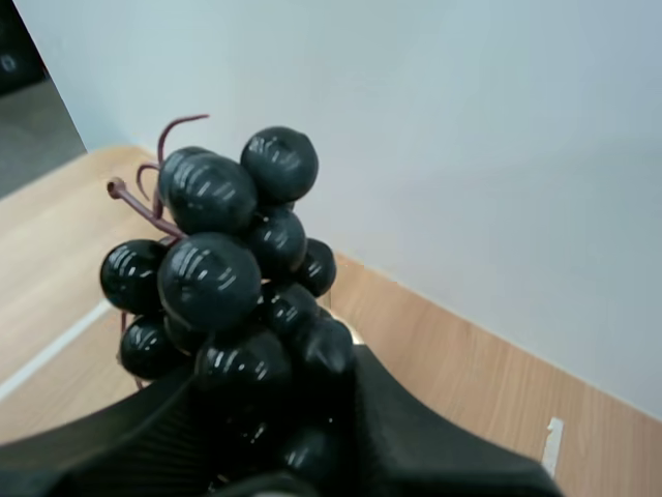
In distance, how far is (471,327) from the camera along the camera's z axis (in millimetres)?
466

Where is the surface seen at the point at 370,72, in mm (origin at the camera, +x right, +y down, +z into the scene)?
(31, -149, 335)

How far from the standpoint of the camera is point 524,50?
0.867ft

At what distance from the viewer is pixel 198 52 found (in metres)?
0.423

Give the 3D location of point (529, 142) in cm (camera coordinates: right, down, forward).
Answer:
(14.7, -8.3, 30.2)

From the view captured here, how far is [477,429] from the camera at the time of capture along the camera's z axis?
389mm

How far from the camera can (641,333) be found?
349 mm

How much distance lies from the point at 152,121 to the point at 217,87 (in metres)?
0.161

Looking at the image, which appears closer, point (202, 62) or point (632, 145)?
point (632, 145)

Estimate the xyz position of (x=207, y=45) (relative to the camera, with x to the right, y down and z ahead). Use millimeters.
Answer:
(-129, -211, 408)

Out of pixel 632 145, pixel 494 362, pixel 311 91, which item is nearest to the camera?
pixel 632 145

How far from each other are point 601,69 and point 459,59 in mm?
90

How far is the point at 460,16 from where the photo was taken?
10.69 inches

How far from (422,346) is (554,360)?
138 mm

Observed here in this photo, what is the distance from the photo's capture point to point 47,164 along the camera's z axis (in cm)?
157.3

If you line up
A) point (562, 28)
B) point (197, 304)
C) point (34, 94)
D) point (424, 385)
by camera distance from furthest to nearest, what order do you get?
point (34, 94), point (424, 385), point (562, 28), point (197, 304)

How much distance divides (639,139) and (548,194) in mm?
70

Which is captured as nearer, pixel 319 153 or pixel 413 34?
pixel 413 34

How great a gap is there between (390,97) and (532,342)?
0.290 m

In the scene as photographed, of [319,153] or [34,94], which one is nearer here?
[319,153]

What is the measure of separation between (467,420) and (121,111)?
59.6cm

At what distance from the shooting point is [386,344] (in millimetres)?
442

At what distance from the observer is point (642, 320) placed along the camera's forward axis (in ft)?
1.120
